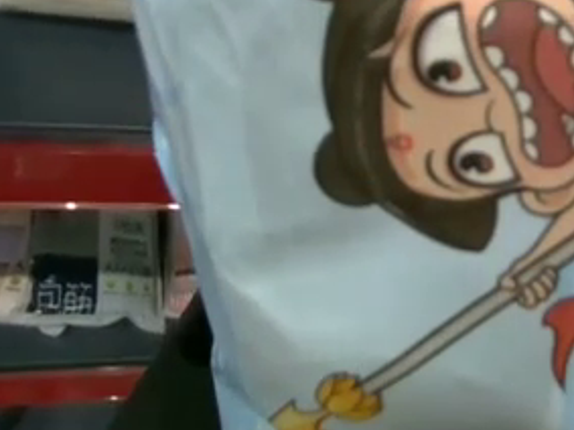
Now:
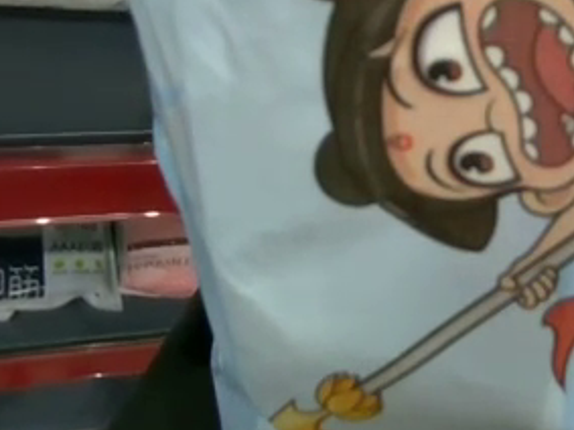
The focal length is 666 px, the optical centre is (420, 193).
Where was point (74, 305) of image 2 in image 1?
[121, 324]
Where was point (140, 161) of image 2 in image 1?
hidden
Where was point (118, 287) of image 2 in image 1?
[163, 310]
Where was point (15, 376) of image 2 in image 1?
[58, 391]
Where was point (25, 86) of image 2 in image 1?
[133, 87]
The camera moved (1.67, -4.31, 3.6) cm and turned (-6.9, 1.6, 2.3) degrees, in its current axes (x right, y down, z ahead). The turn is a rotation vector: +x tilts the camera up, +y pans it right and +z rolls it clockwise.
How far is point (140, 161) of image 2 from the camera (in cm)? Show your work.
In image 1: hidden, so can't triangulate
Estimated depth ≈ 31.1 cm
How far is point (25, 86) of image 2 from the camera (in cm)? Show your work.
In image 1: (133, 87)
Lens distortion: small
Without the rotation = (133, 87) rotated by (6.9, -1.6, -2.3) degrees = (97, 13)
Parallax in y = 13 - 86 = -73 px
Pixels from centre = 13 - 193 = -180 px
Depth = (focal length * move down - pixels from centre * move ahead) / parallax = (666 * (-4.31) - (-180) * 3.6) / (-73) = (-2870.46 - (-648)) / (-73) = -2222.46 / (-73) = 30.4 cm
